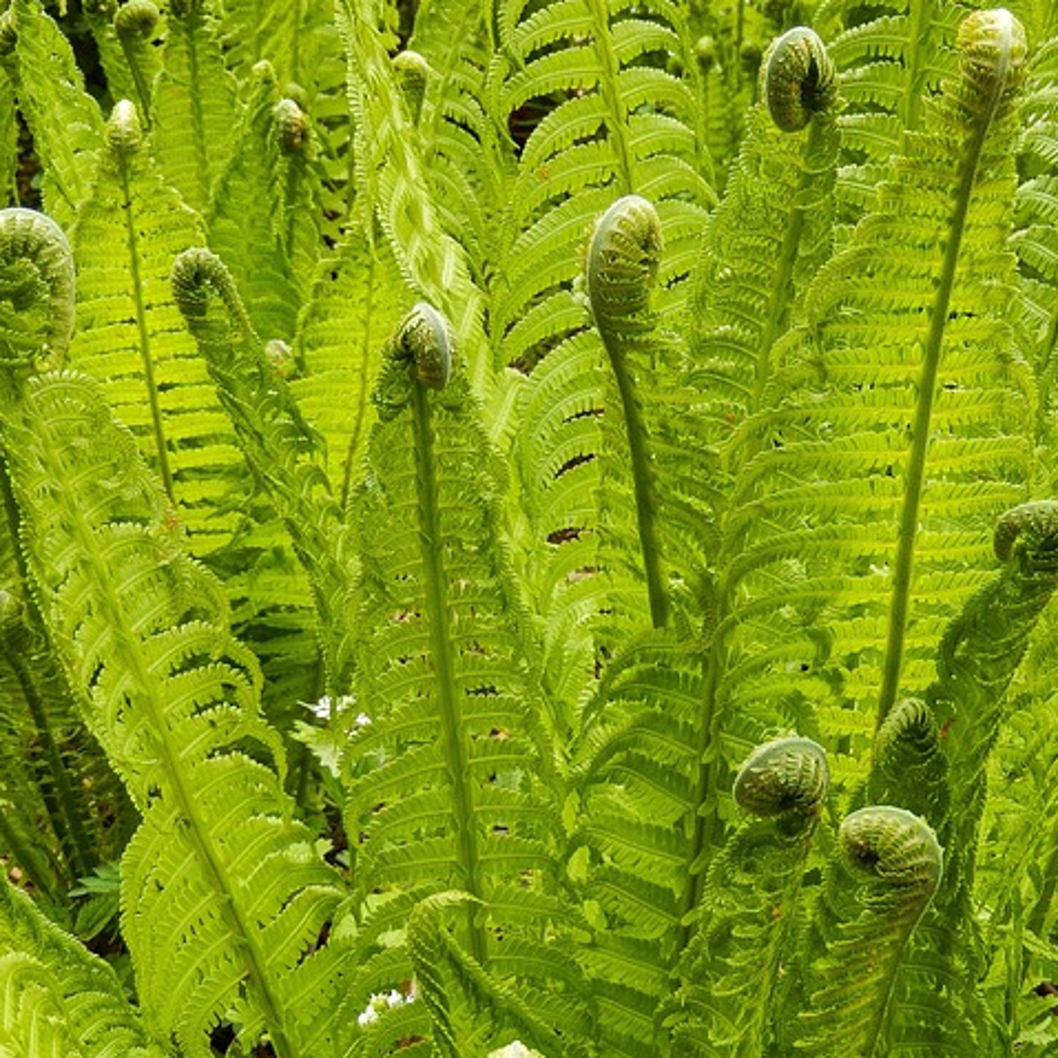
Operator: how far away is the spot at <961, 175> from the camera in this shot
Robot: 106.5 cm, roughly.
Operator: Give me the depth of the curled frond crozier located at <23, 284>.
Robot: 111.1 cm or so.
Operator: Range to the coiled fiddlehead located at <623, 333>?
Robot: Roughly 112.1 cm from the viewpoint.
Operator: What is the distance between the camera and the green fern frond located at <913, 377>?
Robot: The green fern frond located at <913, 377> sits about 114.4 cm away.
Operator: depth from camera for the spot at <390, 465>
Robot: Depth: 114.5 cm.
